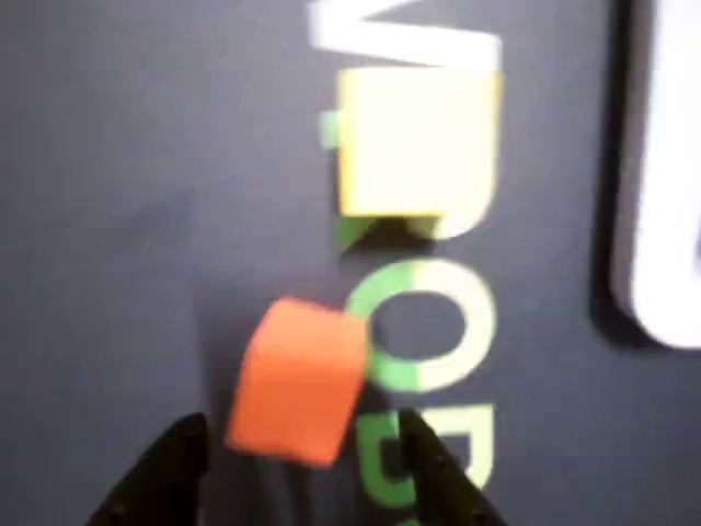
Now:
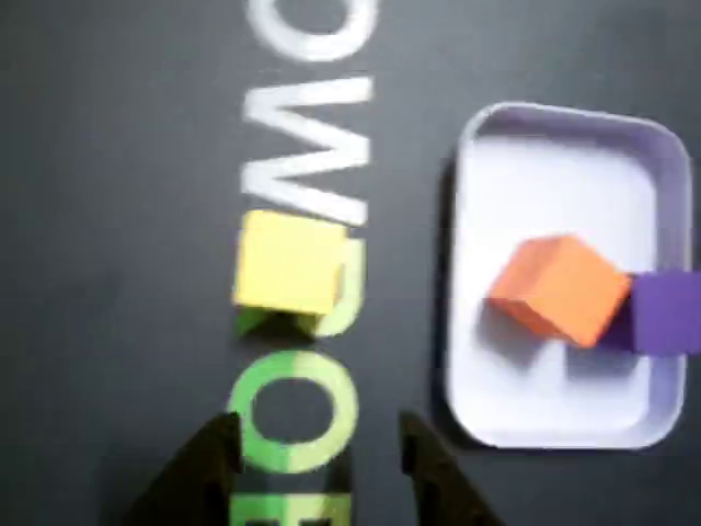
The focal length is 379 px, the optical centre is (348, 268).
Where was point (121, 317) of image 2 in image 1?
[205, 243]
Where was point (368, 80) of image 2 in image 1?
out of view
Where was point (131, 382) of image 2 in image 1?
[234, 314]
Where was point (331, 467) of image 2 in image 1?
[465, 384]
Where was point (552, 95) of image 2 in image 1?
out of view
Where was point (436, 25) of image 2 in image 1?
out of view
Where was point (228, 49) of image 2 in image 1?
out of view
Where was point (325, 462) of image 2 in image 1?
[459, 380]
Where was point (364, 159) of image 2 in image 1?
out of view
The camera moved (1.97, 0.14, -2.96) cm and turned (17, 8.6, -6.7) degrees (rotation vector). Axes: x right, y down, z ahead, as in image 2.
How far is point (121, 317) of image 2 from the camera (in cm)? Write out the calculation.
Same point in image 1: (205, 243)
Lens distortion: small
Without the rotation = (205, 243) rotated by (-17, -8.6, 6.7) degrees = (129, 337)
Shift in y = 337 - 317 = 20 px
Pixels from centre = 337 - 268 = 69 px
Depth = (focal length · move down - pixels from centre · move ahead) / shift = (379 · 0.14 - 69 · (-2.96)) / 20 = (53.06 - (-204.24)) / 20 = 257.3 / 20 = 12.9 cm
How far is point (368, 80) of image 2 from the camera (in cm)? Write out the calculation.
Same point in image 1: out of view, so can't triangulate
Depth ≈ 13.5 cm
